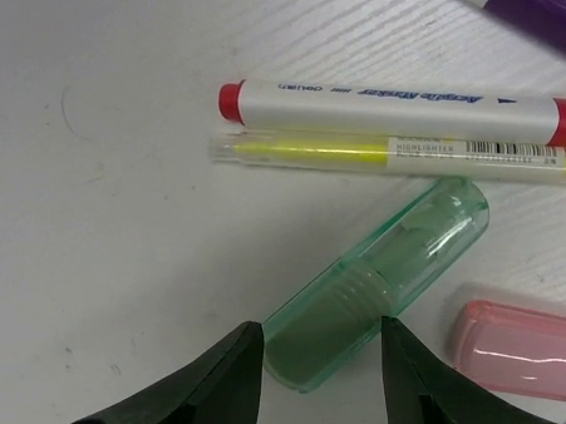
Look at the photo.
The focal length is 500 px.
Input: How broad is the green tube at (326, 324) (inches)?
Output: 1.0 in
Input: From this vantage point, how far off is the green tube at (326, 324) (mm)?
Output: 153 mm
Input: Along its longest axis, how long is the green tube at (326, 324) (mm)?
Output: 85 mm
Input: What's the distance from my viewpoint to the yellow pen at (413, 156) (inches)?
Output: 5.8 in
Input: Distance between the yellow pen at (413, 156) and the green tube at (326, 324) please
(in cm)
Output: 5.7 cm
